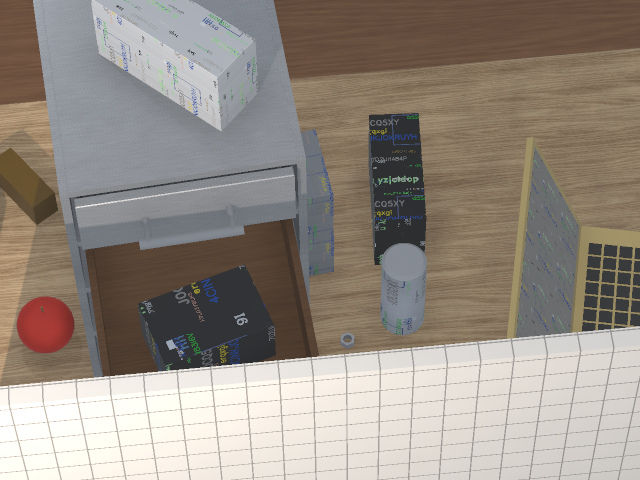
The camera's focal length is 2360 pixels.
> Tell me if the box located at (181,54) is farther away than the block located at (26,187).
No
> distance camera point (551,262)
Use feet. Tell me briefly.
Approximately 9.2 feet.
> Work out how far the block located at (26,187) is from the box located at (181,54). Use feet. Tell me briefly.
I'd say 2.0 feet.
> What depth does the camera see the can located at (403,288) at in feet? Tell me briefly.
Depth: 9.1 feet.
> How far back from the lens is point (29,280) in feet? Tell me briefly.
It's roughly 9.5 feet from the lens.
